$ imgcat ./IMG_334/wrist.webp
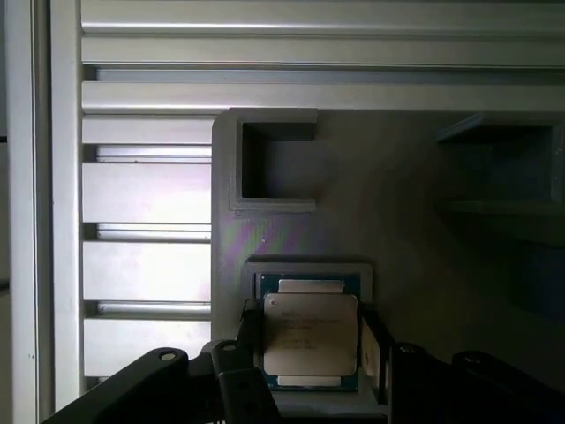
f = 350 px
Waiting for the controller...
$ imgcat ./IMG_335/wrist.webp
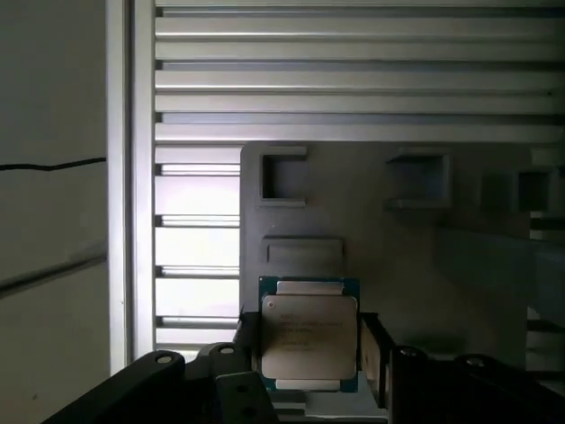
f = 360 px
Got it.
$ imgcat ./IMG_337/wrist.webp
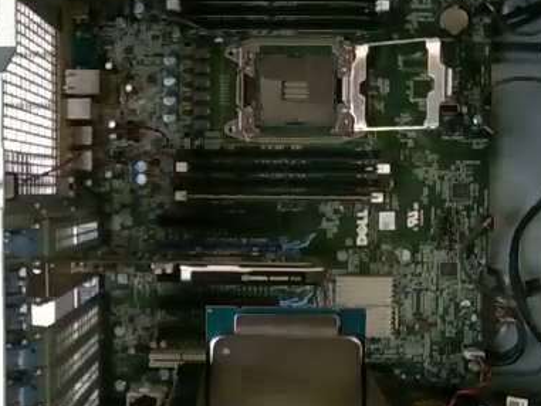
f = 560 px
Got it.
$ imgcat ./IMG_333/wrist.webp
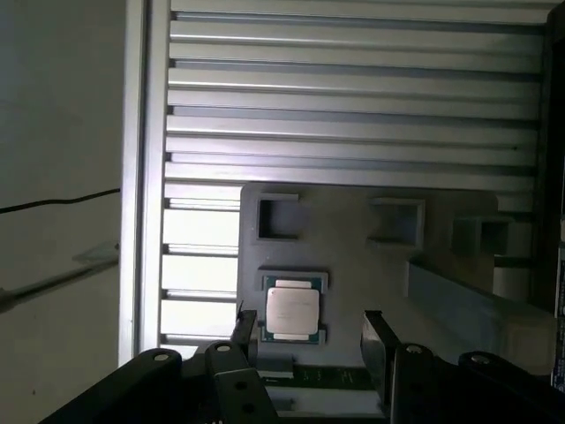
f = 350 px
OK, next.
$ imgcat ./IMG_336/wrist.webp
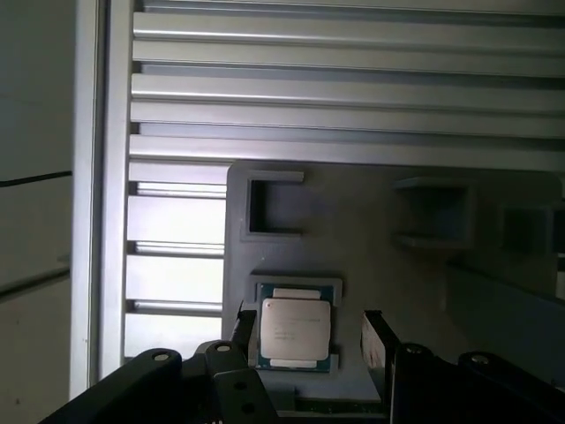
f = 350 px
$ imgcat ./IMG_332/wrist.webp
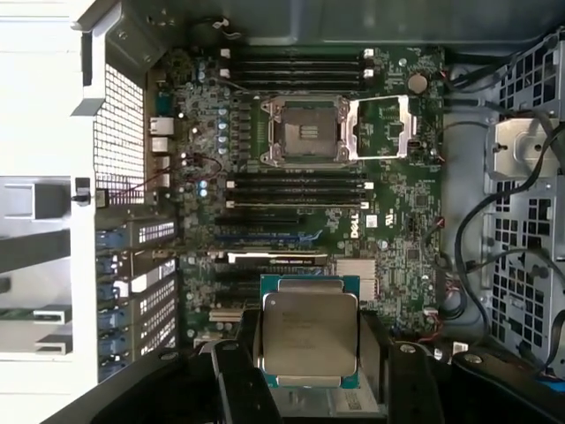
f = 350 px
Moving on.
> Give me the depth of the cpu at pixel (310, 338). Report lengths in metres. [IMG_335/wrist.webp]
0.156
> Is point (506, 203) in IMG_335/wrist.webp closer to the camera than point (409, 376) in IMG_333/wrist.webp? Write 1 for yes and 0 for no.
0
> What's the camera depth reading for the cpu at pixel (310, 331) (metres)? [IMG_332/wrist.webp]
0.157
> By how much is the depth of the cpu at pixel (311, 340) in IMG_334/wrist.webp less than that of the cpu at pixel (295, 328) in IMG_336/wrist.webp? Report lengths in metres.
0.055
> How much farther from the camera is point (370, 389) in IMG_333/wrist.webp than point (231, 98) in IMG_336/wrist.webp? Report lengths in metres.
0.046
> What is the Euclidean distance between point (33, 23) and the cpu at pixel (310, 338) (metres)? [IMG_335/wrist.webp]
1.360
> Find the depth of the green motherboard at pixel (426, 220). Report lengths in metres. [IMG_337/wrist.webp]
0.419
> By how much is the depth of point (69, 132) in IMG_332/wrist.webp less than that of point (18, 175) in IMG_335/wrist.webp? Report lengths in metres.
0.866
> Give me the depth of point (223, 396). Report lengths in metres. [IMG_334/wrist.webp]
0.082
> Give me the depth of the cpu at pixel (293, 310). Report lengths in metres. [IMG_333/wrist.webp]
0.280
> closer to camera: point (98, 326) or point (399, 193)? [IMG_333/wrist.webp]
point (399, 193)
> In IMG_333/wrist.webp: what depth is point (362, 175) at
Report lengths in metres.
0.297
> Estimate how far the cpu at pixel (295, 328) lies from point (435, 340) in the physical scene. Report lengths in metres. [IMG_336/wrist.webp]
0.095
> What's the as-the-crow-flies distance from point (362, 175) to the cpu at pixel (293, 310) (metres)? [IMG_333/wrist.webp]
0.126
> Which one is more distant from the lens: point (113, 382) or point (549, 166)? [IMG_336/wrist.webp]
point (549, 166)
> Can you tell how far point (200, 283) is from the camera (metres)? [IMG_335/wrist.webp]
0.275
